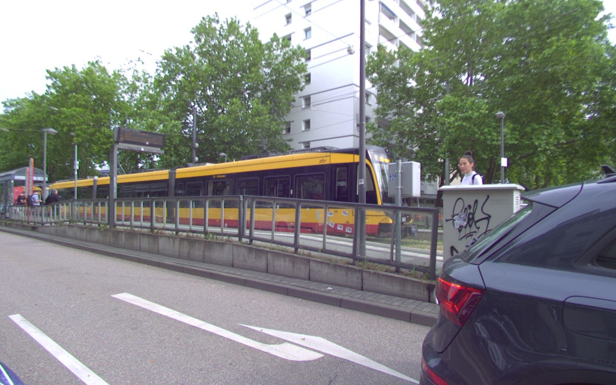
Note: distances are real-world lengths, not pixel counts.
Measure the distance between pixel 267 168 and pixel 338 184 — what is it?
366 cm

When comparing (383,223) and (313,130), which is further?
(313,130)

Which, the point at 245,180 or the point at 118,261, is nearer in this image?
the point at 118,261

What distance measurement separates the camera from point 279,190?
58.4ft

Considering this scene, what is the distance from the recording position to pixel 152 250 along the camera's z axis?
921 cm

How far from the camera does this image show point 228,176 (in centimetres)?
1665

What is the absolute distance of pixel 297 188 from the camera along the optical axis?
1384 centimetres

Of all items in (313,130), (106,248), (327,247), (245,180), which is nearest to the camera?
(327,247)

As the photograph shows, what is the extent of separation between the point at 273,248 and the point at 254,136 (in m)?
30.5

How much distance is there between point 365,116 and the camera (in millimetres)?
5761

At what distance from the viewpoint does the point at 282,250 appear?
651cm

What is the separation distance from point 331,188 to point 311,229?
8.72ft

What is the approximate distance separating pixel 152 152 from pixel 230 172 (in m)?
4.69

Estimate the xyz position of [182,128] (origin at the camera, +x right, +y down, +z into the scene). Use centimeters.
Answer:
(-1357, -676, 3857)

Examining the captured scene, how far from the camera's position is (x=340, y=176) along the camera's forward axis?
1279 cm

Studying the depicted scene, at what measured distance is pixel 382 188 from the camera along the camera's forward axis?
46.9ft

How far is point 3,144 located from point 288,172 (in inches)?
2500

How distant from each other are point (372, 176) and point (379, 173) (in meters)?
0.31

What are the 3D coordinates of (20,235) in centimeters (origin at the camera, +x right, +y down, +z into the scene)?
(-1315, 192, 1583)

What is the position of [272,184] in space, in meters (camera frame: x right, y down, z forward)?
(-1.48, -0.31, 14.83)

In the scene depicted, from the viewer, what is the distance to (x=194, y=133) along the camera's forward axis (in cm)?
3737

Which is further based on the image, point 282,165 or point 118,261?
point 282,165

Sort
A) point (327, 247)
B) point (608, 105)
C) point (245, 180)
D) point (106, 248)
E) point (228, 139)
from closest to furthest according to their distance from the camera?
1. point (327, 247)
2. point (106, 248)
3. point (245, 180)
4. point (608, 105)
5. point (228, 139)
